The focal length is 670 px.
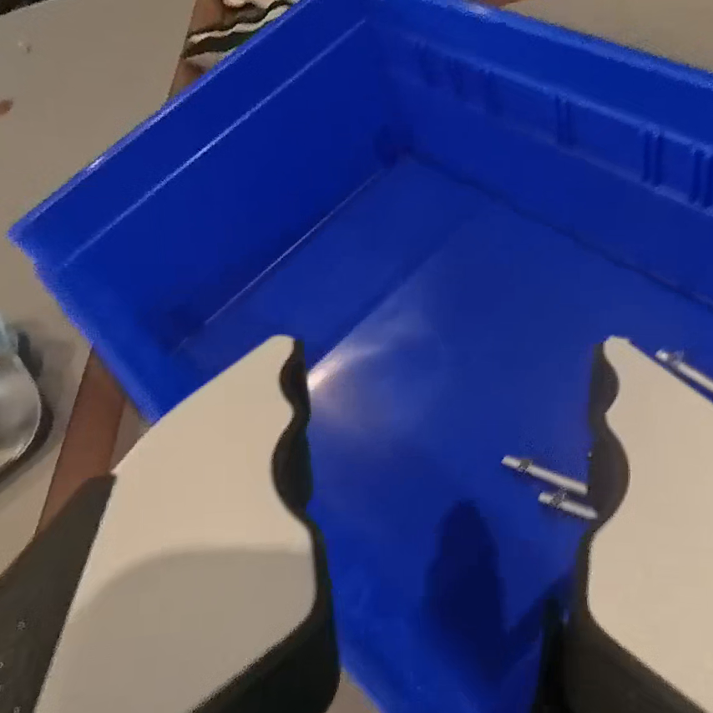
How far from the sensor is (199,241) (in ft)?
1.21

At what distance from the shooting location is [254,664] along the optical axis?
6.8 cm

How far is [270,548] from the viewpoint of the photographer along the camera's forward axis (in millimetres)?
81

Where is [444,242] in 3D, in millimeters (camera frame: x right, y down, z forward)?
(51, -61, 364)

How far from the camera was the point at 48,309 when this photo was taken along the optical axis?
0.42m

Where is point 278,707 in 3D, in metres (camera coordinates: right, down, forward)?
(-0.008, 0.037, 0.070)

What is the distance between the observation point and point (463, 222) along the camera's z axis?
367 mm

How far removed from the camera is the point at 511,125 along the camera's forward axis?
0.31 m

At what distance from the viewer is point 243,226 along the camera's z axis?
1.244 feet

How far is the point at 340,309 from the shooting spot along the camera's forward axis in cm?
36.6

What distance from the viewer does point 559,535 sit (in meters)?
0.25

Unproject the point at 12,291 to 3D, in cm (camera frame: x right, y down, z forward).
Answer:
(-20.3, -3.7, 44.5)
